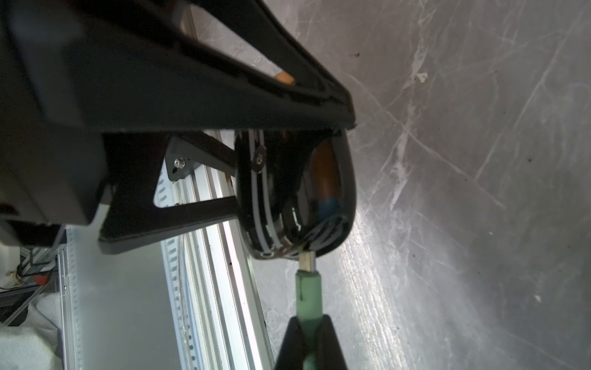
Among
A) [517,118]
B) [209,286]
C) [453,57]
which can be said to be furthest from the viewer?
[209,286]

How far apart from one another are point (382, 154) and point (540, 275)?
107 mm

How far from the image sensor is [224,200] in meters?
0.119

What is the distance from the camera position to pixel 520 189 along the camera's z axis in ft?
0.422

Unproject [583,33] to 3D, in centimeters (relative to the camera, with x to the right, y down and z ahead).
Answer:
(14.7, -7.2, 11.7)

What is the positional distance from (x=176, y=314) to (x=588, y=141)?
0.395 metres

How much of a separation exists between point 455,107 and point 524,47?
0.043 meters

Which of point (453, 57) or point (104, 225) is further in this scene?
point (453, 57)

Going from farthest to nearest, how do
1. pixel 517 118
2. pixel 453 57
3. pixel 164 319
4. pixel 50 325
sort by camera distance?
pixel 50 325 > pixel 164 319 > pixel 453 57 > pixel 517 118

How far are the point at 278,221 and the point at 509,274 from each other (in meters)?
0.136

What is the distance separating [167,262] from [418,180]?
31.8 centimetres

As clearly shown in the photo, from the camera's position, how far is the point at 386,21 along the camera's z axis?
0.583 ft

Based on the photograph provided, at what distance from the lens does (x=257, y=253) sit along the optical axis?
0.328 ft

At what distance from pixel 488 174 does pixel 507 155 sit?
0.013 m

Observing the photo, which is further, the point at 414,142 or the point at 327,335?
the point at 414,142

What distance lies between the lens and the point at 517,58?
13.2 centimetres

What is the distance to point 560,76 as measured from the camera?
121 millimetres

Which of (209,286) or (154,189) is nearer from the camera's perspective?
(154,189)

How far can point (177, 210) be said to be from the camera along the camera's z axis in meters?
0.108

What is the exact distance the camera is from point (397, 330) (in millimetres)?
163

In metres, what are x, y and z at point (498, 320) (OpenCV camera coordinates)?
(0.115, 0.071, 0.132)

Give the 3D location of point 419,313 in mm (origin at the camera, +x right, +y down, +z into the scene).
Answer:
(81, 78, 156)

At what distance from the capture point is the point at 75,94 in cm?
4.2
